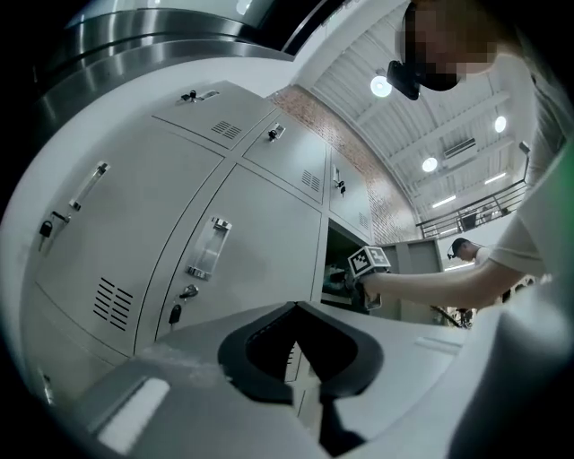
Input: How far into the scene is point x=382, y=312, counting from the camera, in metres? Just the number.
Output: 0.351
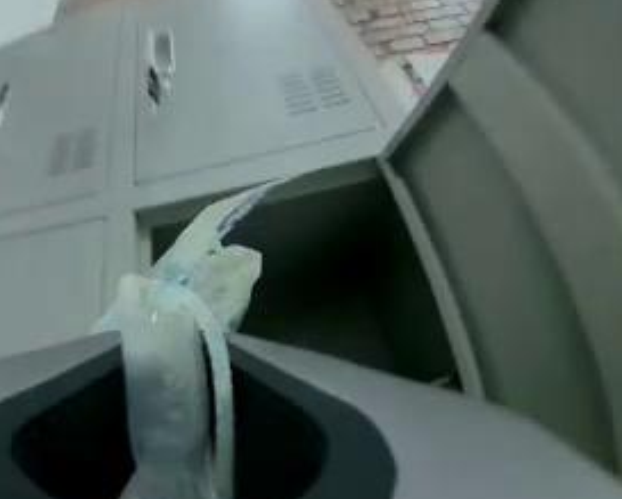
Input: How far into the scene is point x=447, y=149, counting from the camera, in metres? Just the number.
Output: 0.261
